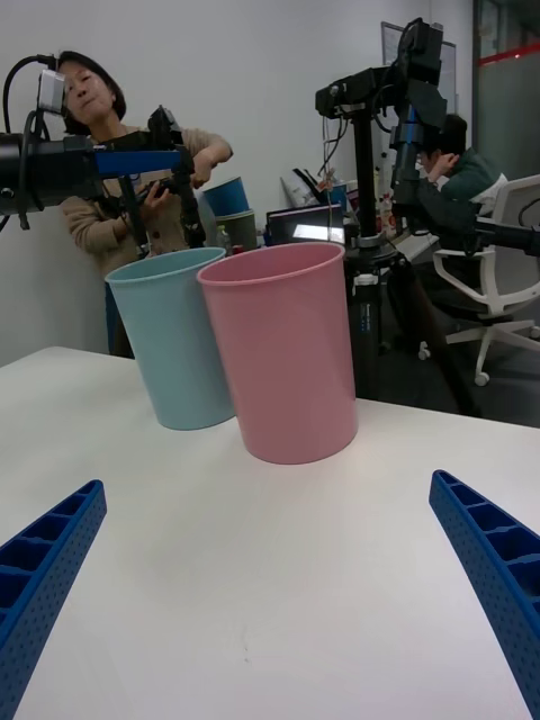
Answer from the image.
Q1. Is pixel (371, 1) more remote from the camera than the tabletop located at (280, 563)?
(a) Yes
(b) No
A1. (a)

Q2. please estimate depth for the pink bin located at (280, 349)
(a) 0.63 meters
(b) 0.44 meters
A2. (b)

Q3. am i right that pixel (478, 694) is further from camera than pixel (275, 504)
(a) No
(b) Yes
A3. (a)

